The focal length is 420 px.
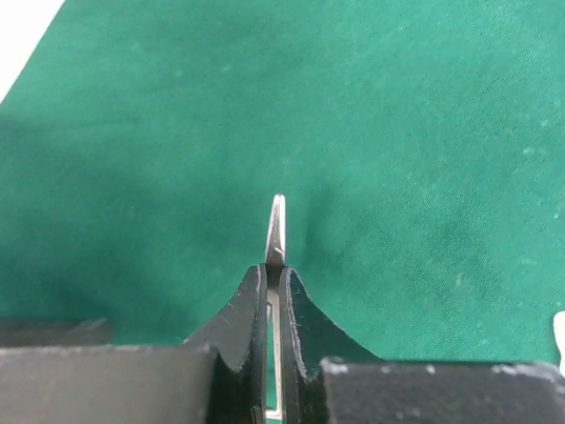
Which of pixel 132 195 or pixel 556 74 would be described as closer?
pixel 556 74

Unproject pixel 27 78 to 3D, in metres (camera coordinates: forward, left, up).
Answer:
(0.156, 0.096, 0.051)

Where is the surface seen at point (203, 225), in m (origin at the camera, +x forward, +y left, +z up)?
(0.175, 0.033, -0.006)

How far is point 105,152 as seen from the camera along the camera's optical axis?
0.542 feet

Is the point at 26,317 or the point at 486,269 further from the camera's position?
the point at 26,317

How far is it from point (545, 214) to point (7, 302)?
244mm

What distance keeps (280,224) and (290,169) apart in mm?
31

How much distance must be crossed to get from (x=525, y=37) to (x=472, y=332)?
0.124 meters

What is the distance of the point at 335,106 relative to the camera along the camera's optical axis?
15.4cm

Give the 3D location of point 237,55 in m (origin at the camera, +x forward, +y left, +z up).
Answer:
(0.149, 0.016, 0.056)

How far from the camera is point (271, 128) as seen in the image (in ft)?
0.519

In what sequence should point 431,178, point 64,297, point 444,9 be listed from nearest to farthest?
point 444,9 < point 431,178 < point 64,297

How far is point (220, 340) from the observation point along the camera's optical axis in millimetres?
81

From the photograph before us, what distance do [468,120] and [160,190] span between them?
122 mm

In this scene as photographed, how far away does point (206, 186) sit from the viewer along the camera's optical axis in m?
0.168

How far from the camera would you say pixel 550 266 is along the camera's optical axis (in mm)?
173

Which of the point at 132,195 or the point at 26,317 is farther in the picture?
the point at 26,317

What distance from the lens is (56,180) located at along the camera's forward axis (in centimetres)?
17.1

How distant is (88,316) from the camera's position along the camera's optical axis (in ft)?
0.645

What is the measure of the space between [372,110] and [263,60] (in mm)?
44

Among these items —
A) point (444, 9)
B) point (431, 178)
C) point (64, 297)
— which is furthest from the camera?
point (64, 297)

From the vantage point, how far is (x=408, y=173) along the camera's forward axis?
0.530 feet

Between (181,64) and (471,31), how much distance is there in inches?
4.00
